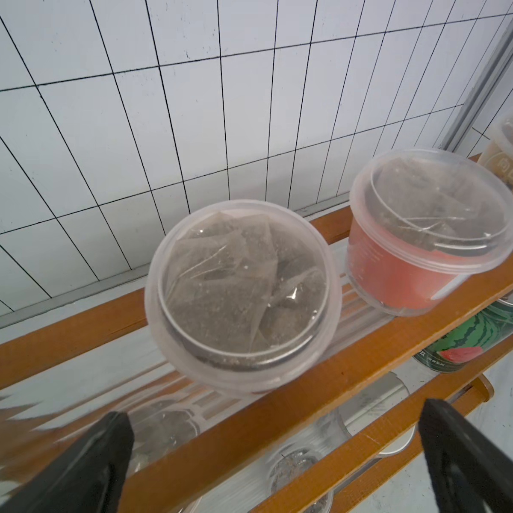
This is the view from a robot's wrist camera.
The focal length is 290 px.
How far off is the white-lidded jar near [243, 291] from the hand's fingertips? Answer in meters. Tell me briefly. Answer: My estimate: 0.041 meters.
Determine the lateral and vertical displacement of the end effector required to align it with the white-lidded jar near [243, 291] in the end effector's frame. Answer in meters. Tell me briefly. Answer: Move the gripper 0.005 meters left and 0.027 meters up.
